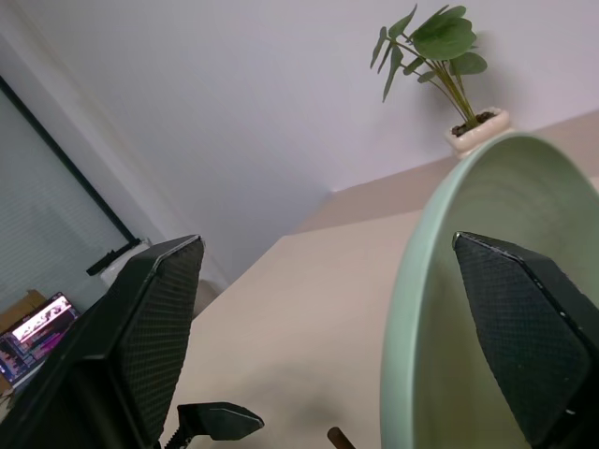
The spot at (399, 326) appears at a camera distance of 8.6 cm.
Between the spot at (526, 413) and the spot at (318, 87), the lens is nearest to the spot at (526, 413).
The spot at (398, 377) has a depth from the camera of 8.0 cm.
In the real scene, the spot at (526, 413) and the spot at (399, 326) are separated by 2.9 cm, point to point.
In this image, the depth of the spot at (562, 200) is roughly 15.3 cm.
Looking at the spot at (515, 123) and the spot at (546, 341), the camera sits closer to the spot at (546, 341).
